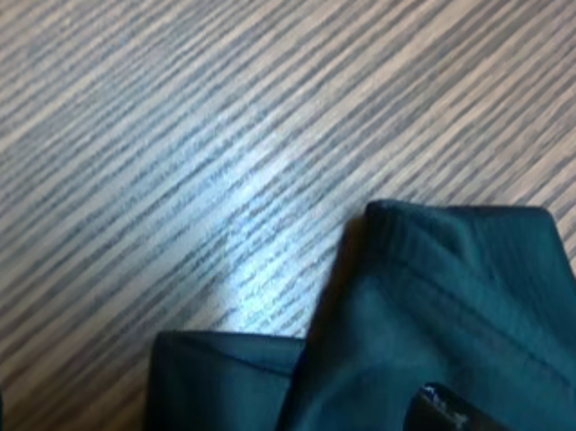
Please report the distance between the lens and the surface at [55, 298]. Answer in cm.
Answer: 11.8 cm.
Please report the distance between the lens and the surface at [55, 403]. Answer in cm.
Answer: 11.5 cm.
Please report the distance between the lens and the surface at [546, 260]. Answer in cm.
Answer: 13.5 cm.
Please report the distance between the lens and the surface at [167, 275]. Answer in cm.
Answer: 12.4 cm.
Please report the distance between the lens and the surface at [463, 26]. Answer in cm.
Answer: 15.0 cm.
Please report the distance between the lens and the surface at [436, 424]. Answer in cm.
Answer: 7.8 cm.
